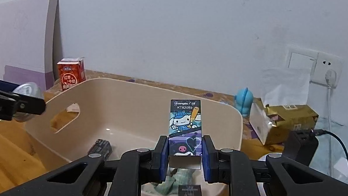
Determine whether the tall printed card box seen at (185, 129) is wider than 8mm. (yes/no)
yes
From the camera, how far is the tall printed card box seen at (185, 129)? Roughly is fine.
about 134mm
